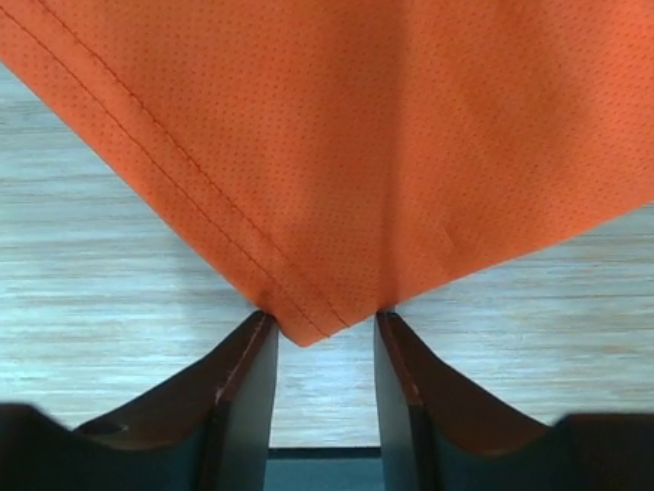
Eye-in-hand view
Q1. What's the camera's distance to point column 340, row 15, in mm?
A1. approx. 103 mm

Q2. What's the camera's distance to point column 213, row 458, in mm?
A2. approx. 73 mm

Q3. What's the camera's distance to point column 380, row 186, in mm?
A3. approx. 123 mm

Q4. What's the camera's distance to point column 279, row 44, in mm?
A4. approx. 107 mm

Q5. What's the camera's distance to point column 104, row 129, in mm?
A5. approx. 115 mm

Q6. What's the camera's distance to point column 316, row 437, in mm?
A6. approx. 180 mm

